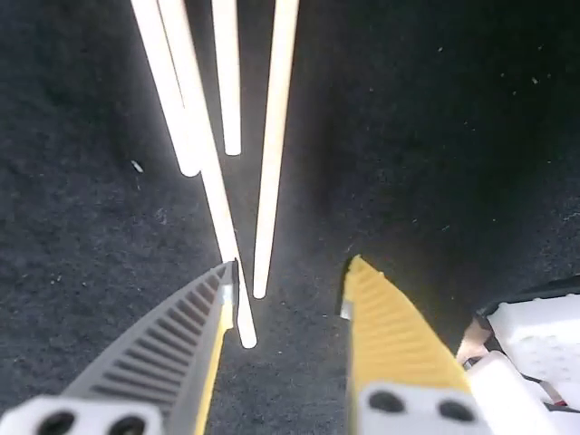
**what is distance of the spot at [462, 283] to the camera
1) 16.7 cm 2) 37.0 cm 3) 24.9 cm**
1) 16.7 cm

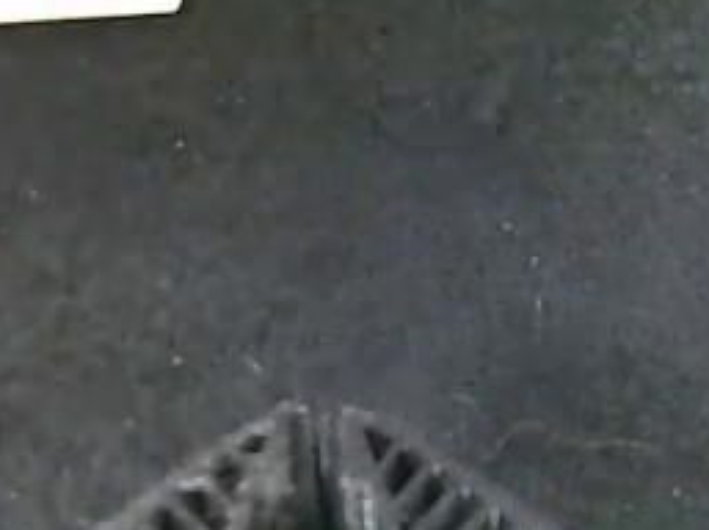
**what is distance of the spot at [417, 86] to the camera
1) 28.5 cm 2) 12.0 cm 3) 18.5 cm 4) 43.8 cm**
3) 18.5 cm

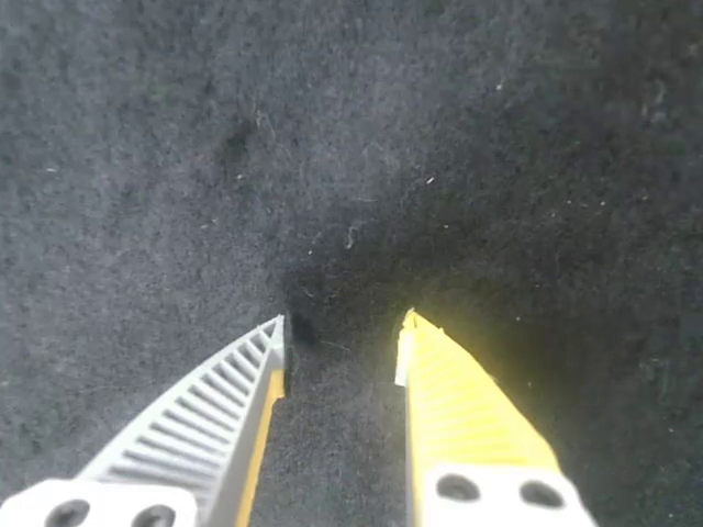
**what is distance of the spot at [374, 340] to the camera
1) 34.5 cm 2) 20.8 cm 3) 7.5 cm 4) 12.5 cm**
4) 12.5 cm

